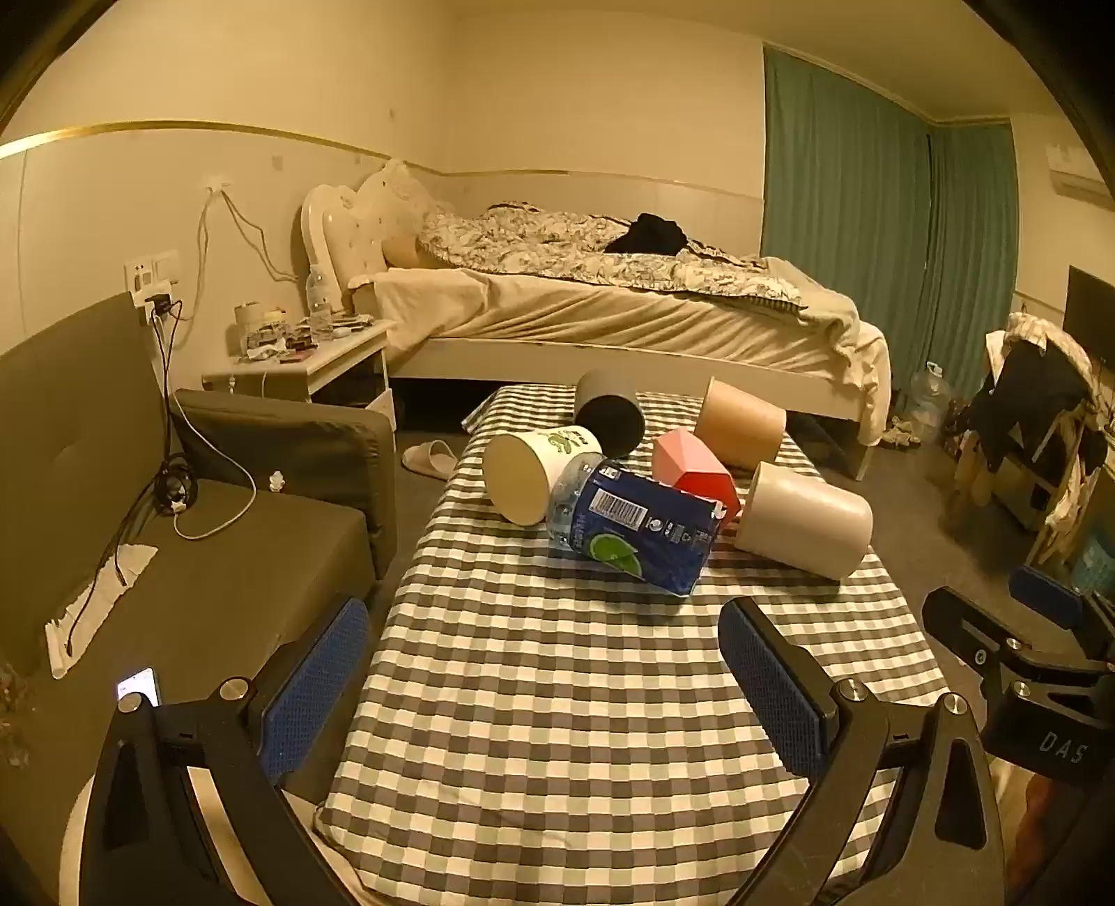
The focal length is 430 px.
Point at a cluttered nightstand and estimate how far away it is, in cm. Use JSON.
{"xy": [339, 359], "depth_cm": 98.2}
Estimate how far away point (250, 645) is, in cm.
42.4
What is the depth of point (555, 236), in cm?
165.3
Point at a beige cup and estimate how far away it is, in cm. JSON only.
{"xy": [524, 463], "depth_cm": 30.7}
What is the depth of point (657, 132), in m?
1.99
